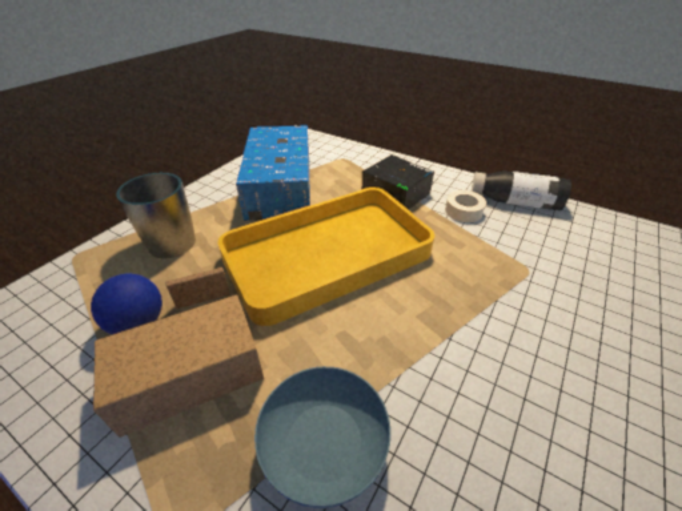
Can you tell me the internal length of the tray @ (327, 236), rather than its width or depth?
221mm
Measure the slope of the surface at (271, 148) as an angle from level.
0 deg
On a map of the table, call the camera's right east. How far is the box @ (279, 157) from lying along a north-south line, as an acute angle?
4 deg
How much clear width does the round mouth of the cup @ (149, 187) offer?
62mm
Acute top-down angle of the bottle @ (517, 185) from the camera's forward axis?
74 deg
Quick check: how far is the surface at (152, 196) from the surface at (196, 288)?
151mm
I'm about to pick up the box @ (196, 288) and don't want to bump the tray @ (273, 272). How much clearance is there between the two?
7mm
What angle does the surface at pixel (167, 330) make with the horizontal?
0 deg
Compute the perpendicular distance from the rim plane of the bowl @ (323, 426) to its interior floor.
26mm
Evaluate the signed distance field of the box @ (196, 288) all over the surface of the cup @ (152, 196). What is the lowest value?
76mm
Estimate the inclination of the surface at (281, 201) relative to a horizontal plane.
90 deg
